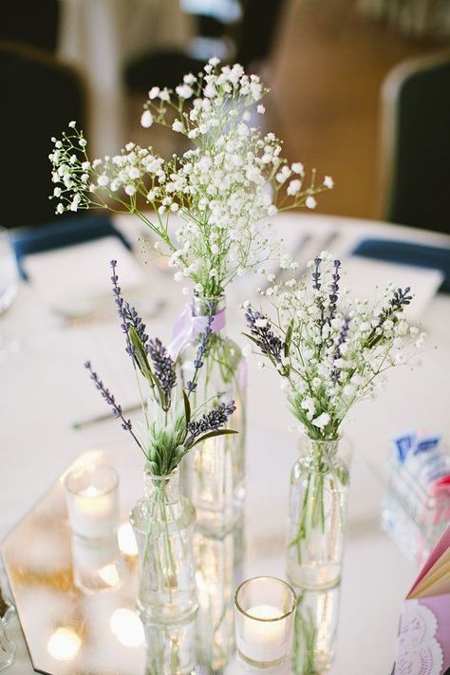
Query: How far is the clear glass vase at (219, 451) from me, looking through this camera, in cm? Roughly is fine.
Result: 106
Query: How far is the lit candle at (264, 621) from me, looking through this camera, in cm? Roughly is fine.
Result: 92
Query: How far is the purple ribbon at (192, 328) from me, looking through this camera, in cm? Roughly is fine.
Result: 100
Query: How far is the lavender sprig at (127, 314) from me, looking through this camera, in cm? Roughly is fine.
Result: 88
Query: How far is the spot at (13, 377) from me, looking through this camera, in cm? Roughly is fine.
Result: 131
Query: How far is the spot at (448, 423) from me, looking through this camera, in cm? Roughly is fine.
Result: 123
